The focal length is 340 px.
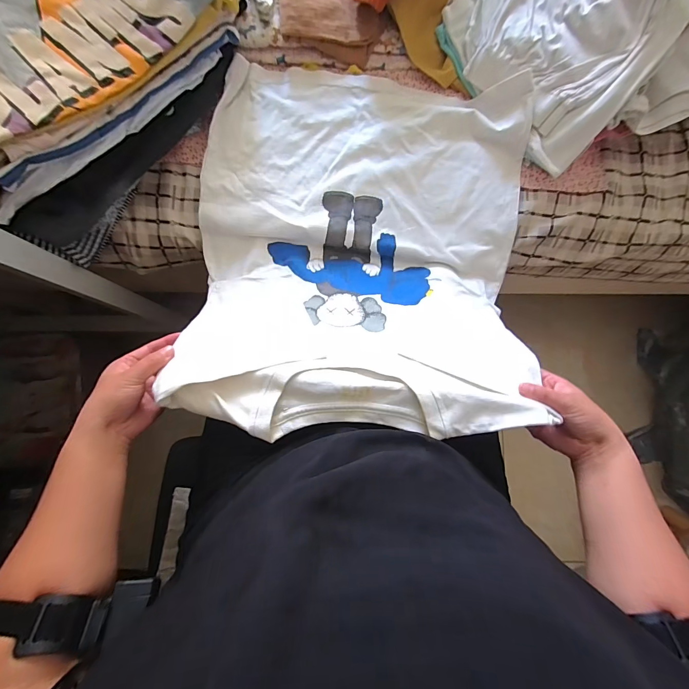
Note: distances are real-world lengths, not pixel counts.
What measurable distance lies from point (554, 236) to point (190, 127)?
0.591m

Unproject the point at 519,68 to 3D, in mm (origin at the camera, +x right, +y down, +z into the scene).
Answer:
(257, -406, 502)

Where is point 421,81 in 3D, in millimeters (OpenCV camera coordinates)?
(127, -431, 560)

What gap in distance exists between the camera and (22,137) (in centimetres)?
36.7

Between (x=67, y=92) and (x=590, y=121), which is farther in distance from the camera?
(x=590, y=121)

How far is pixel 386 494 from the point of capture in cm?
26.4

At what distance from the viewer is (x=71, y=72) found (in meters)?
0.399

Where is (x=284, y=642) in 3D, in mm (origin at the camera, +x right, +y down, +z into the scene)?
(-28, 137, 157)

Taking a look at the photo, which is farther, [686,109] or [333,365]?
[686,109]

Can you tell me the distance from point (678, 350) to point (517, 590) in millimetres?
1184

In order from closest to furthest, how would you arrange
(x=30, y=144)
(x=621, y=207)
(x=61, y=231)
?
(x=30, y=144)
(x=61, y=231)
(x=621, y=207)

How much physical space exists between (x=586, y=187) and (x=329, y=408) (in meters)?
0.546

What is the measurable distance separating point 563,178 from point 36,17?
0.740 metres

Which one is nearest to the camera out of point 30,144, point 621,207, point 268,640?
point 268,640

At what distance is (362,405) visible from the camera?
1.202ft

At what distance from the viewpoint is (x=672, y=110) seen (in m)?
0.488

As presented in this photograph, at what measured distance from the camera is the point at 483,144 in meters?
0.535

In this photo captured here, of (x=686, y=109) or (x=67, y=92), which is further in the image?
(x=686, y=109)

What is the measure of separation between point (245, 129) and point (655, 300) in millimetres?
1224

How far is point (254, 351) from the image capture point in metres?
0.400

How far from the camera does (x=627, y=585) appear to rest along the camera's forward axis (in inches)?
11.76

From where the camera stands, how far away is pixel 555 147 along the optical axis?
51.5cm

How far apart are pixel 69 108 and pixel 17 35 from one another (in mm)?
102
